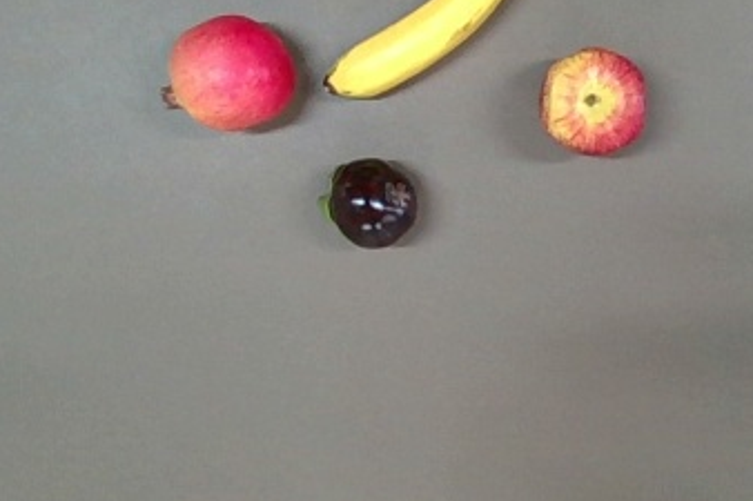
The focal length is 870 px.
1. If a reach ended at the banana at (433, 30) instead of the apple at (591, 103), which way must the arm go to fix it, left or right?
right
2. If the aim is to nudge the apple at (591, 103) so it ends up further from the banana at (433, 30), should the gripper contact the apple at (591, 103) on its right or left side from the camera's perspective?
left
